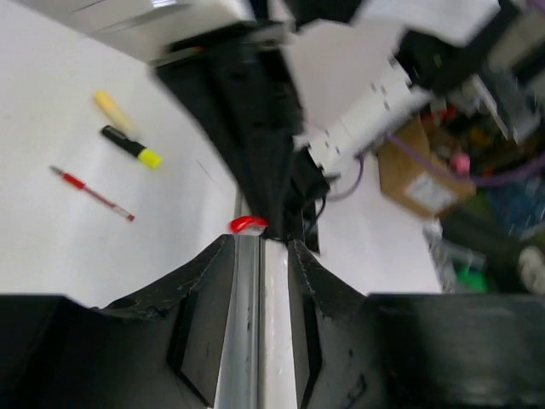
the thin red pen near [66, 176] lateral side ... left
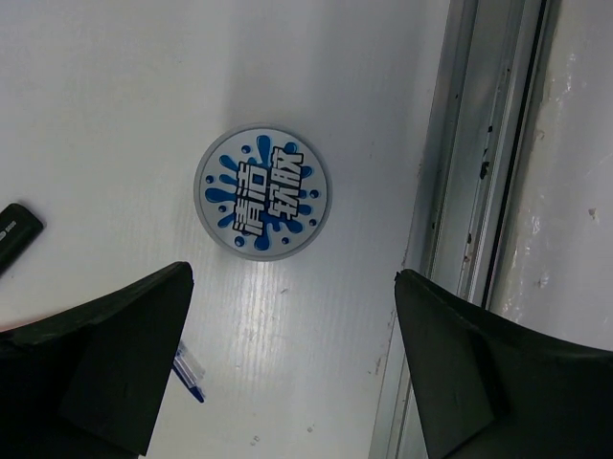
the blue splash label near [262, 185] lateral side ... left
